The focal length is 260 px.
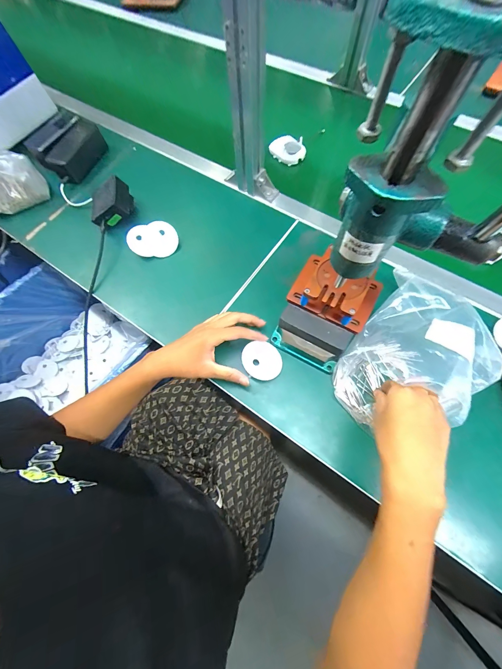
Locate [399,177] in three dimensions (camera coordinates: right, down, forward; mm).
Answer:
(95, -101, 168)

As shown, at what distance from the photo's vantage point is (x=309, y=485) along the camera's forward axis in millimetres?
1005

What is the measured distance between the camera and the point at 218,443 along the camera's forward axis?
520 mm

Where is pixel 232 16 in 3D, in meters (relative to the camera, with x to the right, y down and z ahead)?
(-0.021, -0.374, 0.306)

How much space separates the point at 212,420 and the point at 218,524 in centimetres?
16.3

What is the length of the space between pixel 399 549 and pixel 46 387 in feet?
3.186

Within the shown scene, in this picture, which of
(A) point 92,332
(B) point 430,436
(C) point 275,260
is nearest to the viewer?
(B) point 430,436

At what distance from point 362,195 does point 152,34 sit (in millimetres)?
931

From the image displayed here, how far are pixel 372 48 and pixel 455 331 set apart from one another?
26.36 inches

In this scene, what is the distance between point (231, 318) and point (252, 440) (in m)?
0.268

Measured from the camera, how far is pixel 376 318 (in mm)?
377

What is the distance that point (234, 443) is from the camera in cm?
50.6

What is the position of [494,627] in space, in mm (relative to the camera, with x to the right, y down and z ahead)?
(712, 858, 762)

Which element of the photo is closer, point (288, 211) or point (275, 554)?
point (288, 211)

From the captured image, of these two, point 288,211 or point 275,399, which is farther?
point 288,211

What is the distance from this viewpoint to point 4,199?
529mm

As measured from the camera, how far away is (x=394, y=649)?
235 mm

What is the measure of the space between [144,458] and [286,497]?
30.20 inches

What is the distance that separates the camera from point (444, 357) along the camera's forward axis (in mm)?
304

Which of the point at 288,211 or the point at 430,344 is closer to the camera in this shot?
the point at 430,344

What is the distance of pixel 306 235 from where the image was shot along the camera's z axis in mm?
496

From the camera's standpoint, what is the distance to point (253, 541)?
46.5cm

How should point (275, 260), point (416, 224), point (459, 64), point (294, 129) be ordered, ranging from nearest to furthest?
point (459, 64), point (416, 224), point (275, 260), point (294, 129)
